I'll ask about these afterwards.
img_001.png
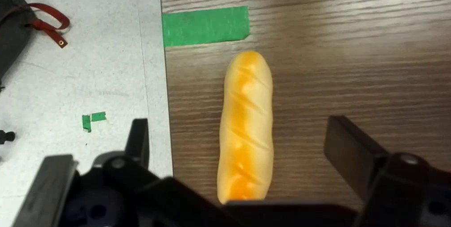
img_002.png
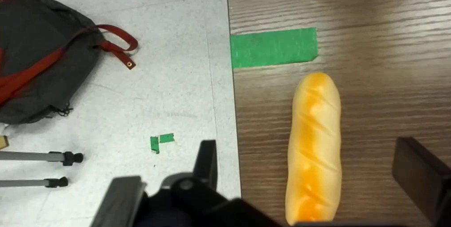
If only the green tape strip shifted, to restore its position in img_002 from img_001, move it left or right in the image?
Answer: Right
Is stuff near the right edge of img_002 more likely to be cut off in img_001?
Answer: No
